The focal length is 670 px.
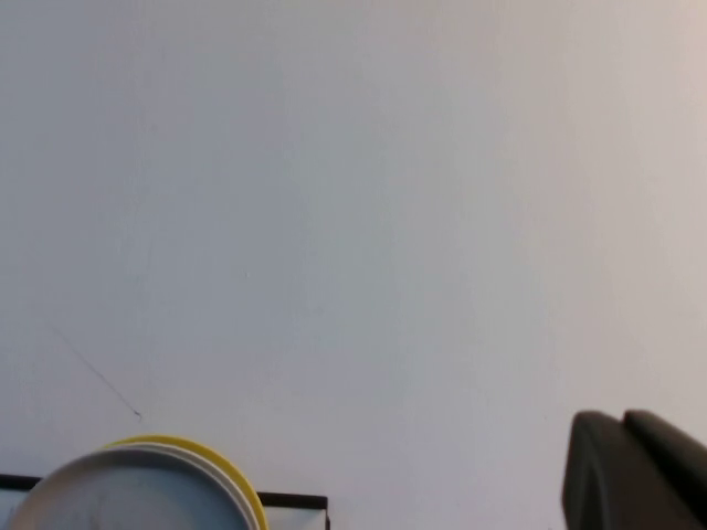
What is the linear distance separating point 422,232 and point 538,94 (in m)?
0.129

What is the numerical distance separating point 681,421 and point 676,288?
0.287 feet

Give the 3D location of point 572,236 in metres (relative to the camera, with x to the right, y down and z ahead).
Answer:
(0.154, -0.024, 0.454)

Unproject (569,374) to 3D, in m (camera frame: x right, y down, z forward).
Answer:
(0.147, 0.067, 0.440)

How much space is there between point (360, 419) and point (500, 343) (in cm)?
10.5

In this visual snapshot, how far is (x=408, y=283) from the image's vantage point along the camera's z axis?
0.444m

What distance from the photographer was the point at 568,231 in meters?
0.454

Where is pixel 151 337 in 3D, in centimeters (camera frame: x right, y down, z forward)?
(-12.5, 4.2, 43.4)

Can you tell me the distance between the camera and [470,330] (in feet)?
1.447

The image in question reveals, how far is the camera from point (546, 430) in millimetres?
435

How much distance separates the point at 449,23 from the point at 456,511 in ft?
1.087

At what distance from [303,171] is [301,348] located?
0.394ft

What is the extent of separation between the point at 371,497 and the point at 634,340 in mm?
201

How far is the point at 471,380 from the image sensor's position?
0.436m

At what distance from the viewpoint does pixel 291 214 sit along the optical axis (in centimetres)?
44.9

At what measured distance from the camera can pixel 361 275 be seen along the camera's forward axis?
444 millimetres

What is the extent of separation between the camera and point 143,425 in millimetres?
425

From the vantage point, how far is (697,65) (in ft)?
1.564
